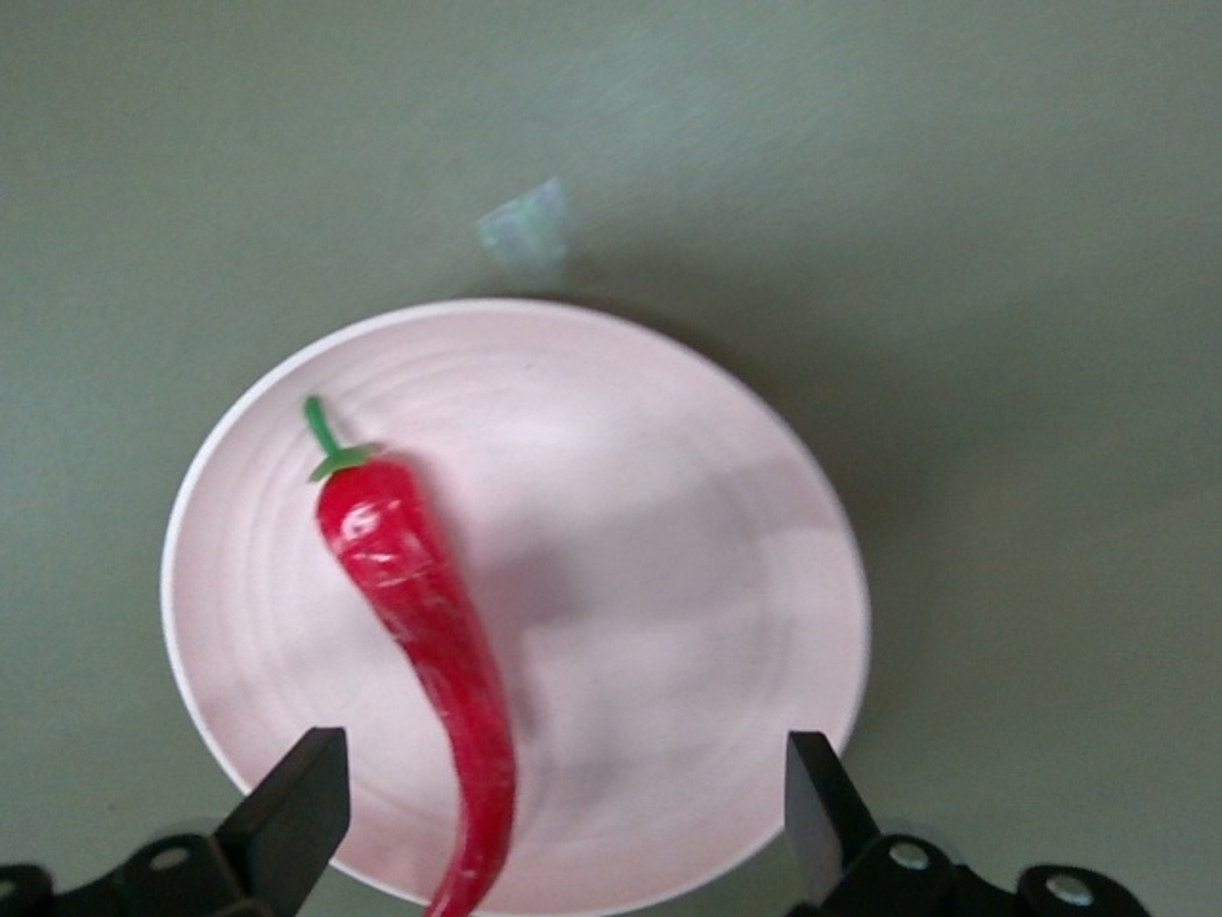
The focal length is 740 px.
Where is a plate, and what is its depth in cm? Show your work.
Position in the image: (655, 545)
Edges: (163, 607), (867, 607)
Apparent size = 867 - 163 = 704 px
Real size ≈ 19.1 cm
Depth = focal length * real size / apparent size = 740 * 19.1 / 704 = 20.1 cm
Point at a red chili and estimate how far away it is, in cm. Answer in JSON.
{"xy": [384, 535], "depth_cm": 20.3}
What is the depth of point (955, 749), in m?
0.240
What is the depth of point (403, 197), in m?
0.194
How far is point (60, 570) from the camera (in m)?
0.233
